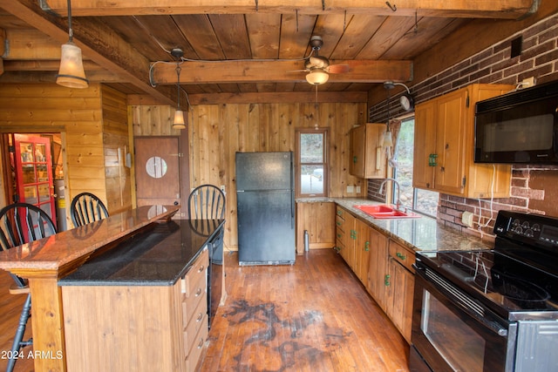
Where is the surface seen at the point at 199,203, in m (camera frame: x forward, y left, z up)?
(4.30, 1.28, -0.28)

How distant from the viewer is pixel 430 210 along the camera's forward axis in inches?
106

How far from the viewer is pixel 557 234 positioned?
1297 mm

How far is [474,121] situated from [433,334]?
1315 mm

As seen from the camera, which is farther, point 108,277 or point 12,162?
point 12,162

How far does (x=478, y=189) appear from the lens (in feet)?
5.71

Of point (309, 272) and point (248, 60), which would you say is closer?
point (248, 60)

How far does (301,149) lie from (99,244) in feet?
10.7

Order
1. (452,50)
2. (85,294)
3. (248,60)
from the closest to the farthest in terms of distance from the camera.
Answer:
(85,294) → (452,50) → (248,60)

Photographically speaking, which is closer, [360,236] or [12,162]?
[360,236]

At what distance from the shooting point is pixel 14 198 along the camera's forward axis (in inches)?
145

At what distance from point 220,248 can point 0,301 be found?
232 cm

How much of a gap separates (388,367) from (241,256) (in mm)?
2243

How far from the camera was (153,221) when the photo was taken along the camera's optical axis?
7.59 feet

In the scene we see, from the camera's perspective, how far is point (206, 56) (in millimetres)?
2713

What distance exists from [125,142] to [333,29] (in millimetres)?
3380

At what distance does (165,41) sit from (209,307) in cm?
228

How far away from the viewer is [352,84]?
3.73 m

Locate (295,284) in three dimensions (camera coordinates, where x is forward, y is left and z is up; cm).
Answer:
(312, -19, -115)

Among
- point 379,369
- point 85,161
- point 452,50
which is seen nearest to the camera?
point 379,369

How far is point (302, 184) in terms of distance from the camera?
4.35m

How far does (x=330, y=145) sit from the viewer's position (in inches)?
169

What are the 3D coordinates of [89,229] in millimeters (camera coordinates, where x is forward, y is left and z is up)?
(1811, 1283, -295)
